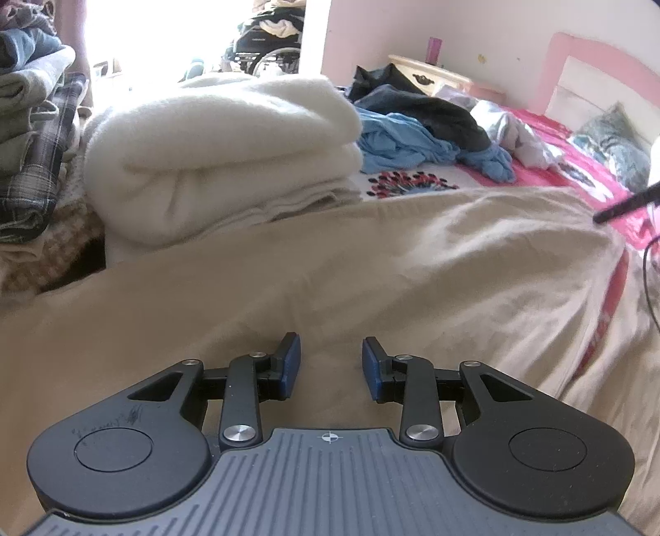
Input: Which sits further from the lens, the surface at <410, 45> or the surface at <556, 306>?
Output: The surface at <410, 45> is farther.
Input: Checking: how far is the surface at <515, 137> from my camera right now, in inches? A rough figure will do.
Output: It's about 19 inches away.
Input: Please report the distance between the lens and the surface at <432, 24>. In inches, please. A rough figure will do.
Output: About 50 inches from the camera.
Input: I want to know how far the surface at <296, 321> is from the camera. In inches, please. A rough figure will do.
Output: Approximately 6 inches.
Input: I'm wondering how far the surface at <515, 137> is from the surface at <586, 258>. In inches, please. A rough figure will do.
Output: The distance is about 14 inches.
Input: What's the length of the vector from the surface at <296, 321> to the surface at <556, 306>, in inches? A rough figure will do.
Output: It's about 8 inches.
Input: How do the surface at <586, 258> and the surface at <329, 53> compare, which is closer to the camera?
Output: The surface at <586, 258> is nearer the lens.
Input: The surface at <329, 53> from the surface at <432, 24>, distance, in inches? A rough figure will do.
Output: About 25 inches apart.
